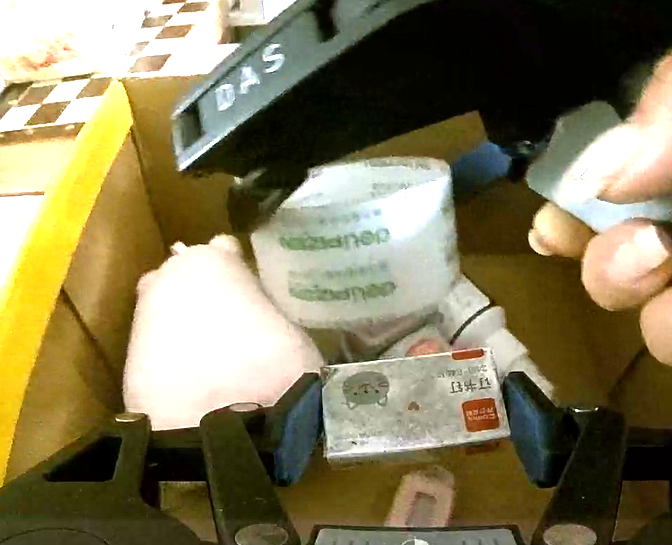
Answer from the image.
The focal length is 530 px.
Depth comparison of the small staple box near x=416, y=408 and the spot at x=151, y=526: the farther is the small staple box near x=416, y=408.
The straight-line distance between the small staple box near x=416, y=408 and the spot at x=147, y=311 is 4.5 in.
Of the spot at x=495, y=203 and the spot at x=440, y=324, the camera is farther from the spot at x=495, y=203.
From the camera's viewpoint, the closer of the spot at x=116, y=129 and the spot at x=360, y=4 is the spot at x=360, y=4.
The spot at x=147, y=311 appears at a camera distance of 7.7 in.
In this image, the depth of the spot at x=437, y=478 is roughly 7.8 in.
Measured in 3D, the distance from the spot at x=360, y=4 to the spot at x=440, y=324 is 6.5 in.
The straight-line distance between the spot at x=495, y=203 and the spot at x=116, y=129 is 7.4 in.
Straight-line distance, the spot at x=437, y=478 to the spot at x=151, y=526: 6.2 in.
